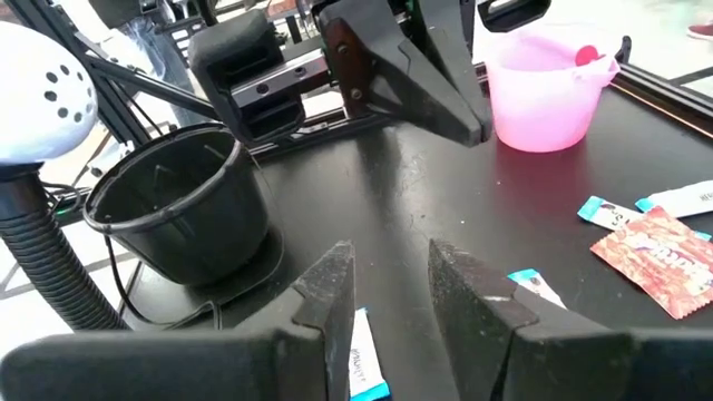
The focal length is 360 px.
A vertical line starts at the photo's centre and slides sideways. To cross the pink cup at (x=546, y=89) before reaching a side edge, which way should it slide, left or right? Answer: right
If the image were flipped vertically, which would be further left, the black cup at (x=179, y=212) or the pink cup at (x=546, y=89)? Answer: the black cup
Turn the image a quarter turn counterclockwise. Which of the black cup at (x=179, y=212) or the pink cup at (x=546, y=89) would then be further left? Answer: the pink cup
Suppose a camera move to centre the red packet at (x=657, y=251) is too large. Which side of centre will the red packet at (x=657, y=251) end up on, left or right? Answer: left
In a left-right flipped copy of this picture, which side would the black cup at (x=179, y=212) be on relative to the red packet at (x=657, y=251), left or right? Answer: right
